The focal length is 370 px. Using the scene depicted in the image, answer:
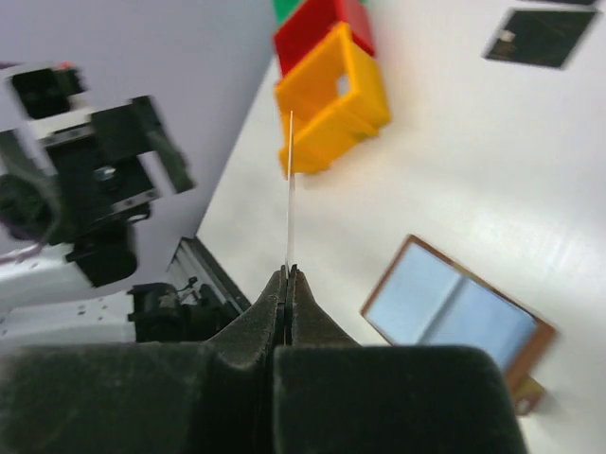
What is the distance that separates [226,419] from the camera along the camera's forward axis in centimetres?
4.6

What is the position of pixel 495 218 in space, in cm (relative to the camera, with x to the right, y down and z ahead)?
(17.1, -0.9, 33.2)

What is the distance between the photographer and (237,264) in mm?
650

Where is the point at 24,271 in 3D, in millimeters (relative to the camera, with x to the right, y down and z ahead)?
(-317, 48, 413)

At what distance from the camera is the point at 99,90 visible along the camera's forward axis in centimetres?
67.2

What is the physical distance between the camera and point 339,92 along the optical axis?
1.777 ft

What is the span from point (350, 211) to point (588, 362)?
0.283 metres

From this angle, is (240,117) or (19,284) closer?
(19,284)

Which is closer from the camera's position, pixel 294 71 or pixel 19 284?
pixel 19 284

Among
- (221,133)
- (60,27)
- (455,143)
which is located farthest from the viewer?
(221,133)

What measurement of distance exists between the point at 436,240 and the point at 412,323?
8.5cm

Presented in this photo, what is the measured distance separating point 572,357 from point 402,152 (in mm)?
260

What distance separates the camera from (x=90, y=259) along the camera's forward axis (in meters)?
0.416

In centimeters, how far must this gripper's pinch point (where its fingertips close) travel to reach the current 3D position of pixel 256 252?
47.1

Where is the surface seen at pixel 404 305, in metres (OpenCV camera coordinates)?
(0.098, 0.076, 0.368)

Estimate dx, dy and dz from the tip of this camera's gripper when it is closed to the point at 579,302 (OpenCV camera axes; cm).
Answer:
(20.7, 3.4, 12.0)

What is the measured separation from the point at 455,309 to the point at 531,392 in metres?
0.082

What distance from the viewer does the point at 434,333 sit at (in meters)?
0.336

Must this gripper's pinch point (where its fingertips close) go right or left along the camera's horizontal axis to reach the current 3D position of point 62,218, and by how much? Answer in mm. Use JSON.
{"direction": "left", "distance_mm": 188}

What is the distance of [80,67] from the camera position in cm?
64.4

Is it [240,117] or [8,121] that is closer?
[8,121]

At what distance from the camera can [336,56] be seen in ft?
1.589

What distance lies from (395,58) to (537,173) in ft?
0.848

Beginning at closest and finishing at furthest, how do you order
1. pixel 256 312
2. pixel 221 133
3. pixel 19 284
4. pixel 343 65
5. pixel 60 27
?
pixel 256 312 < pixel 19 284 < pixel 343 65 < pixel 60 27 < pixel 221 133

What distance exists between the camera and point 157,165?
0.775 metres

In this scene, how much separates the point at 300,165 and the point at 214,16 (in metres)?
0.423

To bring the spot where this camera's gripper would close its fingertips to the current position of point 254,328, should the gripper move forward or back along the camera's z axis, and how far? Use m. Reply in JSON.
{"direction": "back", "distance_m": 0.062}
